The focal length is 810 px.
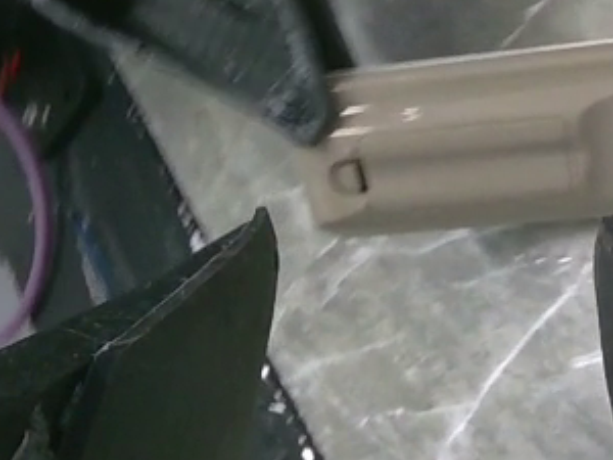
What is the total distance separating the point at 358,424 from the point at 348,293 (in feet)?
0.155

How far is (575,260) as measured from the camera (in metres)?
0.245

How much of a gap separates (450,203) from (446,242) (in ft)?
0.216

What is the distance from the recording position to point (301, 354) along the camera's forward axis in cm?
32.3

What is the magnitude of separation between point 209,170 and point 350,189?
0.506 ft

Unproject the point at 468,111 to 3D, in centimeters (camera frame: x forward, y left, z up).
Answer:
(20.3, -4.2, 3.0)

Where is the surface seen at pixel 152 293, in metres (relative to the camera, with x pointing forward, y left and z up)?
(0.115, 0.020, -0.008)

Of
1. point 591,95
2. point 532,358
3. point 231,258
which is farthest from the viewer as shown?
point 532,358

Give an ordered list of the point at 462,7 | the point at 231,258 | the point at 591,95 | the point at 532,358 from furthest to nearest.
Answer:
the point at 462,7 > the point at 532,358 > the point at 591,95 > the point at 231,258

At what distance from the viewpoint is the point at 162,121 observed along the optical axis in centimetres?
39.2

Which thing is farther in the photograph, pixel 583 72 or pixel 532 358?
pixel 532 358

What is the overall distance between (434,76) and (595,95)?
4.2cm

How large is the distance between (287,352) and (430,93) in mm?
152

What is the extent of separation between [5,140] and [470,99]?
1.120 feet

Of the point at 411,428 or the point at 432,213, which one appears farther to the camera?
the point at 411,428

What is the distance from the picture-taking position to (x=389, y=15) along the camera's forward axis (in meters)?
0.303

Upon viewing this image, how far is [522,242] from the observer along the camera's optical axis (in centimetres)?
25.9

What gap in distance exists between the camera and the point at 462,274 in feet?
0.898

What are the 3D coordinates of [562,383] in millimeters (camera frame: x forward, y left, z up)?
(247, -80, -48)

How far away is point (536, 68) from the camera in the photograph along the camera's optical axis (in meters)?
0.199

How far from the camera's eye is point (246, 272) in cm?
13.8

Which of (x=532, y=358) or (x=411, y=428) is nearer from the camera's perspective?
(x=532, y=358)

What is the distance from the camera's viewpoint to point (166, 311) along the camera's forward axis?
107 millimetres
